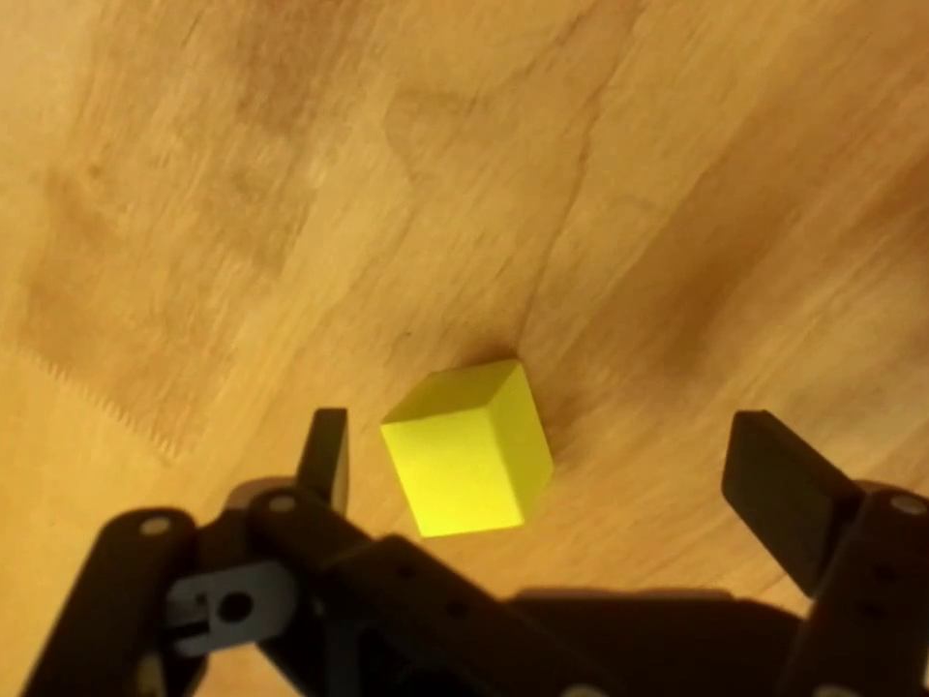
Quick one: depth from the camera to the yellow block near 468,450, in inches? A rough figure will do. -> About 7 inches
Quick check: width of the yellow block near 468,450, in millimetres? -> About 41 millimetres
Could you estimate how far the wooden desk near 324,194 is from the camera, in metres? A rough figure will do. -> About 0.19 metres
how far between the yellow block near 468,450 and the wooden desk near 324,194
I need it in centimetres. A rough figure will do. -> About 8 centimetres
